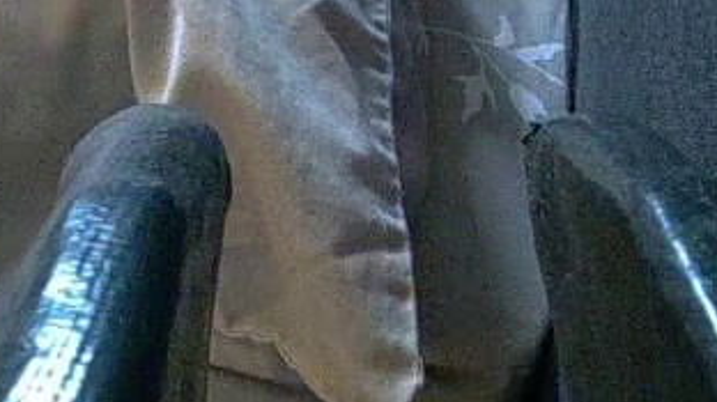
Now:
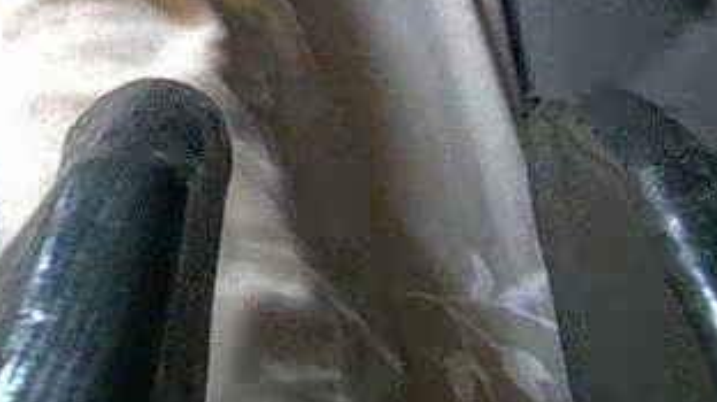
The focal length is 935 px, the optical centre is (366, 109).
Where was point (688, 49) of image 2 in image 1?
out of view
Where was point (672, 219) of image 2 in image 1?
on the gripper
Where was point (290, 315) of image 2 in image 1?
out of view
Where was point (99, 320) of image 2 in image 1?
on the gripper
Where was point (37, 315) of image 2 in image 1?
on the gripper
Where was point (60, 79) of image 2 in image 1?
out of view
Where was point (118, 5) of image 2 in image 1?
out of view
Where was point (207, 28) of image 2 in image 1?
out of view
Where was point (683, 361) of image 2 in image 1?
on the gripper
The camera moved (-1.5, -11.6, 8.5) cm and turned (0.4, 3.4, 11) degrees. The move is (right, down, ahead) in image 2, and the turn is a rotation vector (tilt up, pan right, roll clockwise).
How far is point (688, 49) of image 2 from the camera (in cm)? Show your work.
In image 1: out of view, so can't triangulate
Estimated depth ≈ 24.0 cm
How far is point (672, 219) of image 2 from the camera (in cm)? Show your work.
In image 1: it moves with the camera, so can't triangulate
Estimated depth ≈ 7.0 cm
